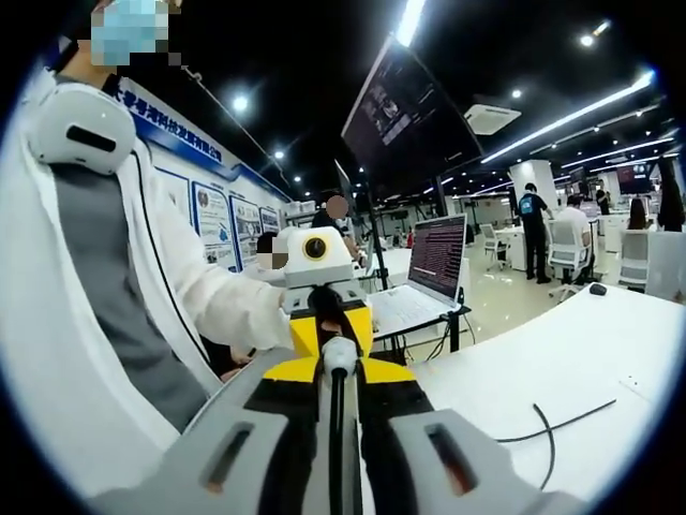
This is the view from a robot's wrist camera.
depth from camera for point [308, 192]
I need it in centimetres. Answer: ~487.5 centimetres.
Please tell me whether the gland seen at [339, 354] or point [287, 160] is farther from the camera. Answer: Point [287, 160].
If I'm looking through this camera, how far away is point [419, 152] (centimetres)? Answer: ~54.0 centimetres.
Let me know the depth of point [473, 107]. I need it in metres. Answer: ~2.030 metres.
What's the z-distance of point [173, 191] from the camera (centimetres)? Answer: ~145.4 centimetres.
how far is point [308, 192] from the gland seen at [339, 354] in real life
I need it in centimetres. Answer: ~505.9 centimetres.
